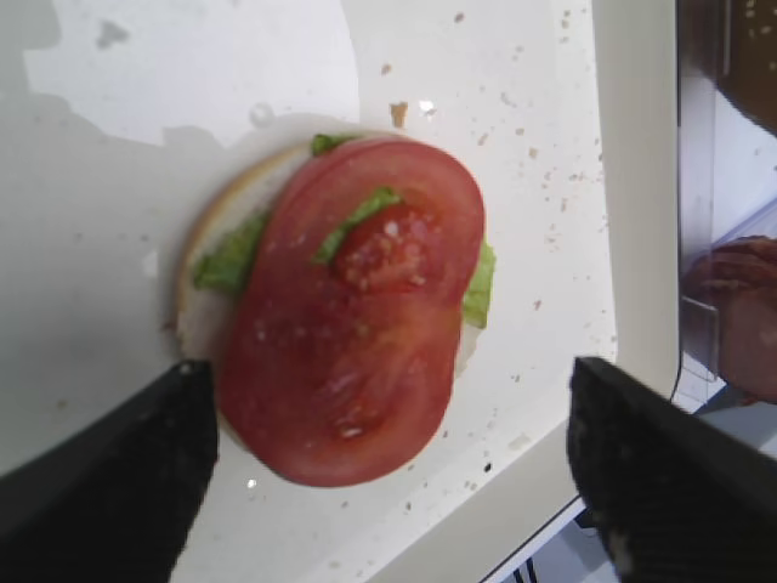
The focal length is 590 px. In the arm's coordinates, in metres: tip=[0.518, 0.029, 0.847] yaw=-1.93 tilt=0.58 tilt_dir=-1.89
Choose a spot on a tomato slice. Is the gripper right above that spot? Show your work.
Tomato slice: at (358, 310)
Spot straight below the gripper: (332, 349)
Gap right in the image ≈ 0.008 m
Gap up in the image ≈ 0.008 m
Image right, in the arm's axes = (cos(yaw), sin(yaw)) = (cos(-1.93), sin(-1.93)) = (-0.352, -0.936)
Image up, in the arm's axes = (-sin(yaw), cos(yaw)) = (0.936, -0.352)
Move = gap right × image right + gap up × image up = 0.008 × (-0.352, -0.936) + 0.008 × (0.936, -0.352) = (0.005, -0.010) m
New position = tip + move = (0.518, 0.029) + (0.005, -0.010) = (0.523, 0.019) m
Distance to move = √(0.005² + (-0.010)²) = 0.011 m
Lined up (within 0.02 m)? 0.011 < 0.02, so yes
